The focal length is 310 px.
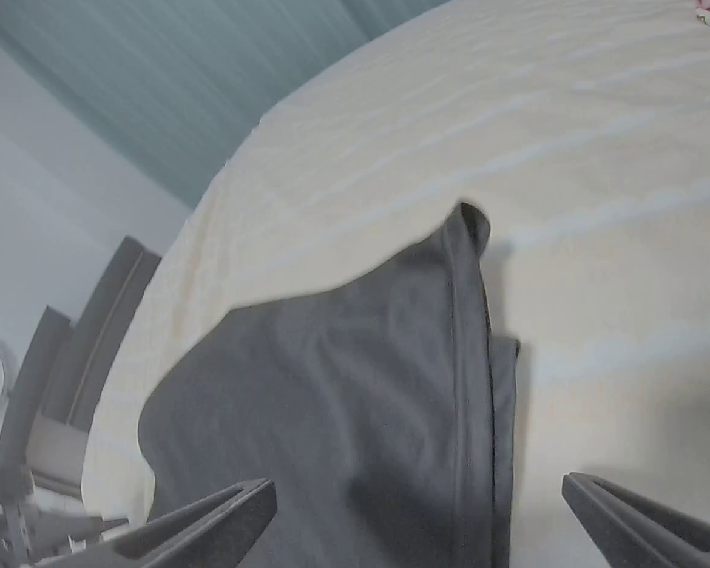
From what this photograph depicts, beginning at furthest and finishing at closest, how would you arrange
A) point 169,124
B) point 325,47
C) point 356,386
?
point 169,124, point 325,47, point 356,386

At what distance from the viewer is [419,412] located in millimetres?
124

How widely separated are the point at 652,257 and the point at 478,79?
296 millimetres

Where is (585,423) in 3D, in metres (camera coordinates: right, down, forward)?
(0.087, 0.052, 0.092)

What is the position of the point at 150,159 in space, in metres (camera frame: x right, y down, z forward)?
(-1.393, -0.855, 1.941)

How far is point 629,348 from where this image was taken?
95mm

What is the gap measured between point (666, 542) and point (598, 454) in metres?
0.062

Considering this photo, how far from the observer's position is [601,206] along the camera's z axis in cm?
13.8

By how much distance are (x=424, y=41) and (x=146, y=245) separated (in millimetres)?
2092

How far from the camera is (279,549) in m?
0.128

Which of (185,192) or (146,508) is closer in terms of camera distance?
(146,508)

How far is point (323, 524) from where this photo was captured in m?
0.122

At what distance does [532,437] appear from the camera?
103mm

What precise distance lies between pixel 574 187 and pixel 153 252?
2397 millimetres

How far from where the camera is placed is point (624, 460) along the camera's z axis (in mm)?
75

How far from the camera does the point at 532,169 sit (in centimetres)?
18.4

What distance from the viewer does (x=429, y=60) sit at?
0.448 metres

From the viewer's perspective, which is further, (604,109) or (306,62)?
(306,62)

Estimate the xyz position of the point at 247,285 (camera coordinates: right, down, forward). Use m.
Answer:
(-0.121, 0.000, 0.353)

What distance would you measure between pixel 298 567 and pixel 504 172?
0.265 metres

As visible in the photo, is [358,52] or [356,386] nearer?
[356,386]

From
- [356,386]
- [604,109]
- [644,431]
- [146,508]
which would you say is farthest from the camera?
[146,508]

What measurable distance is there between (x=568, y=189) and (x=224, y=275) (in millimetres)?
401
